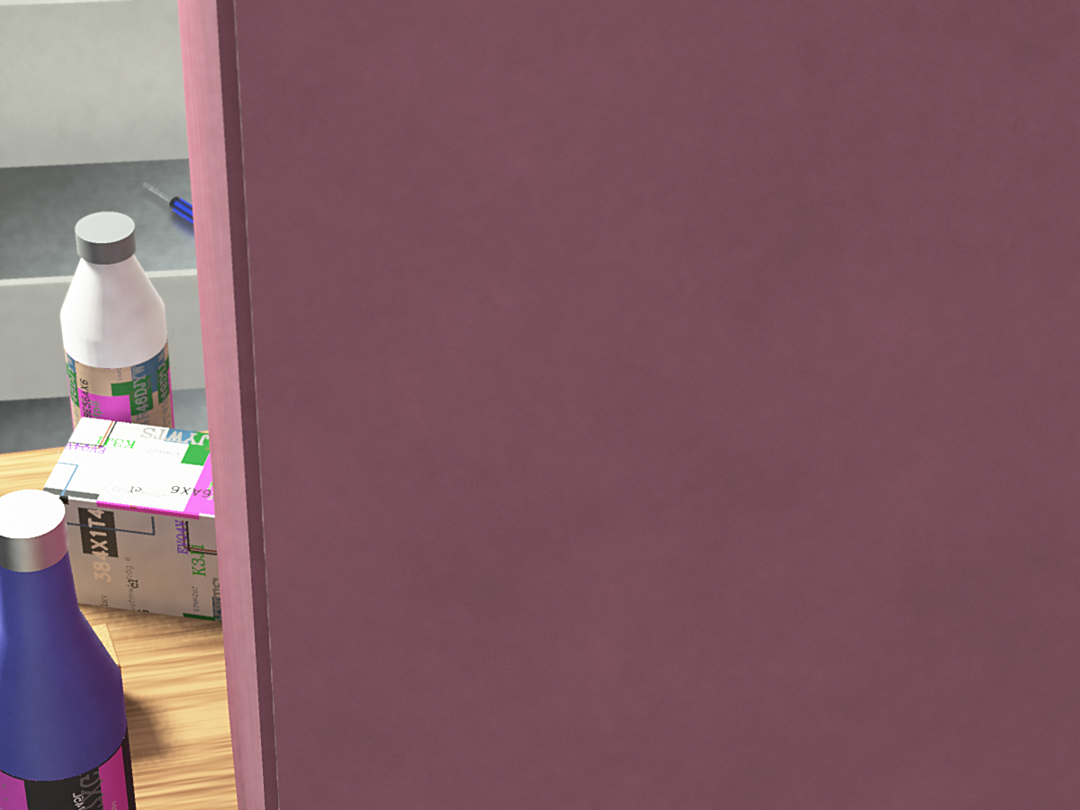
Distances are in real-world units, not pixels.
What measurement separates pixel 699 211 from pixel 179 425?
2.073m

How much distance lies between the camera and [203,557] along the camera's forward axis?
1172mm

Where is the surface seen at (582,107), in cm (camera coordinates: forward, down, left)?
(48.7, -6.3, -0.9)

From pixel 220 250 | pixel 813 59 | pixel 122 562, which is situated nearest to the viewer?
pixel 813 59

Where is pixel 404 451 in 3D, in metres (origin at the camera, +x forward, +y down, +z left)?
(0.533, 0.011, 0.031)

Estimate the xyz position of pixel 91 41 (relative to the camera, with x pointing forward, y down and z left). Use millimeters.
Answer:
(3258, -511, 631)

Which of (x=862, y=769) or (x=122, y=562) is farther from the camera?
(x=122, y=562)

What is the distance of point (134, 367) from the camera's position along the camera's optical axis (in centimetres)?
120.4

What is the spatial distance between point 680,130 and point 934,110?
56 mm

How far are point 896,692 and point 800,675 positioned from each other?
2.9 centimetres

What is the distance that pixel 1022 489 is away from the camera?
22.59 inches

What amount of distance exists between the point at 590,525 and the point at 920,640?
0.101 meters

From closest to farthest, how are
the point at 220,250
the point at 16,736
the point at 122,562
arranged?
the point at 220,250 < the point at 16,736 < the point at 122,562

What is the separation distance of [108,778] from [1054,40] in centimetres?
59.6

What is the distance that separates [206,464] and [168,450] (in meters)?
0.024

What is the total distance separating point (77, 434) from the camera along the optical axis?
120.6cm

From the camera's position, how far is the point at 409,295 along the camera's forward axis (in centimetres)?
50.8

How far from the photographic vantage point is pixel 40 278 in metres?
2.229

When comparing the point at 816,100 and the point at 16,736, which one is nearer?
the point at 816,100

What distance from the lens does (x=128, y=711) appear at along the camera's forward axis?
114.3 cm

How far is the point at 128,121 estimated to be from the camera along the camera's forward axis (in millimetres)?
3081

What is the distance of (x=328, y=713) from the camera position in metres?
0.577

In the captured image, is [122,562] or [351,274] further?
[122,562]
